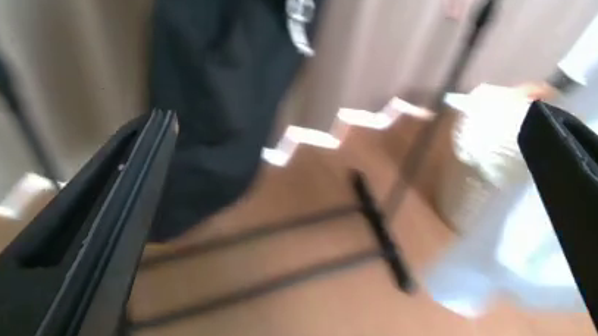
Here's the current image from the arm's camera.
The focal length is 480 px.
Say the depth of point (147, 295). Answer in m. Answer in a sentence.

The estimated depth of point (147, 295) from the camera is 1.299m.

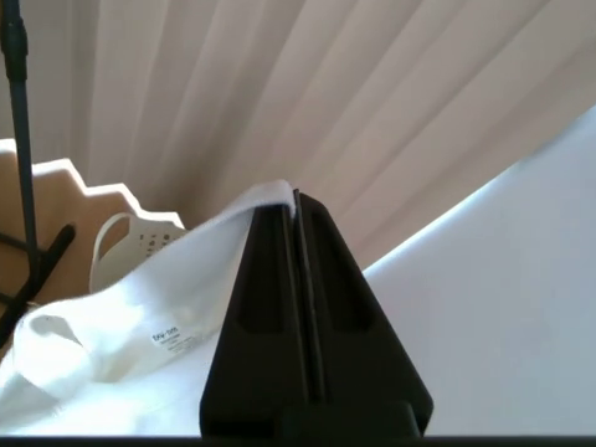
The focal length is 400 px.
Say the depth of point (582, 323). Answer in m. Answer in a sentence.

The estimated depth of point (582, 323) from the camera is 0.722m.

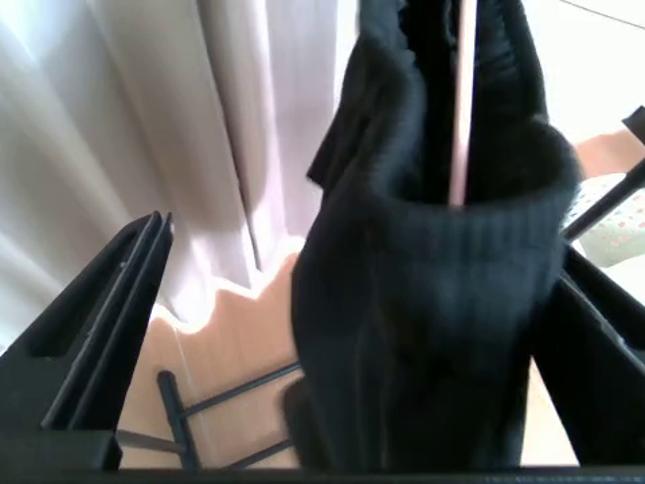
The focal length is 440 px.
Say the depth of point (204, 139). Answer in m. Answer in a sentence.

The estimated depth of point (204, 139) from the camera is 0.727m.

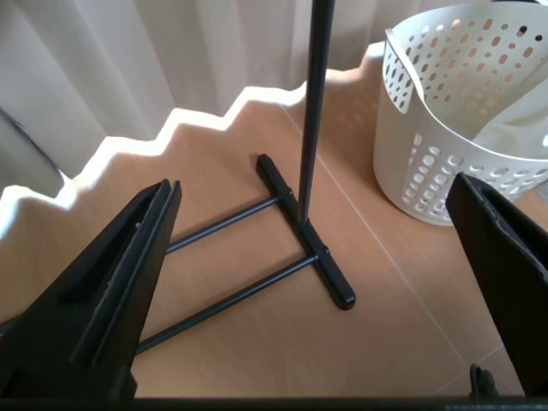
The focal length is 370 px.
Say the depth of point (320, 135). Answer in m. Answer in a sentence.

The estimated depth of point (320, 135) from the camera is 0.988m.

